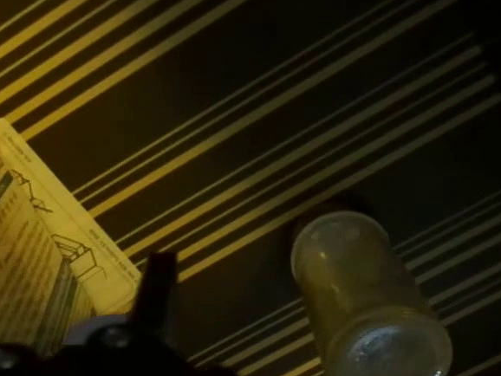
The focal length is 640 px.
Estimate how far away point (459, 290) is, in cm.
30.3
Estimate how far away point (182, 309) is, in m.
0.302
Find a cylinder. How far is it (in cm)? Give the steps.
Pixel: (384, 343)
Endpoints: (315, 339), (412, 281)
Apparent span = √((412 - 315)² + (339 - 281)²) = 113 px
True span ≈ 4.1 cm
Depth = focal length × true span / apparent span = 640 × 4.1 / 113 = 23.2 cm
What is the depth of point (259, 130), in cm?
27.0
